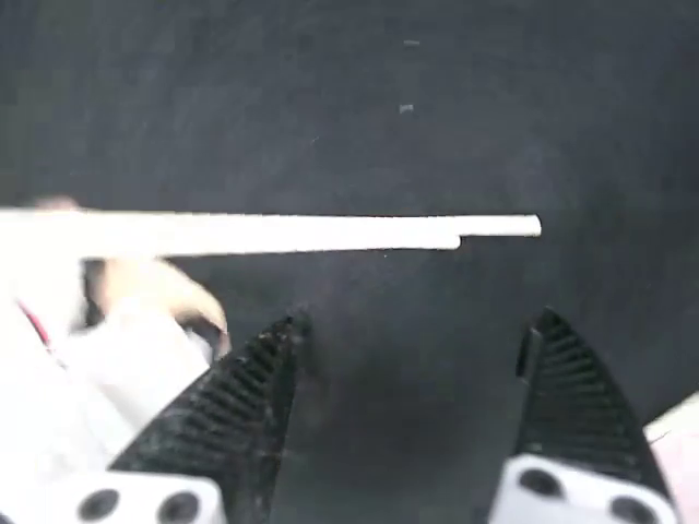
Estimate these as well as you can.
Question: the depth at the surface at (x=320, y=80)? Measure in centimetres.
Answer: 15.6

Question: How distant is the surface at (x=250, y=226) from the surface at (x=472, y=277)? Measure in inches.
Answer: 3.3

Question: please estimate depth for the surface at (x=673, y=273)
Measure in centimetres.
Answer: 18.6

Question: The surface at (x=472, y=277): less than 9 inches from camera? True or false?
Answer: true

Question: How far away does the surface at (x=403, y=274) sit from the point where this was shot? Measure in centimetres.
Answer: 18.5

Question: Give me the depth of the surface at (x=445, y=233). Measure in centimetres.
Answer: 17.9

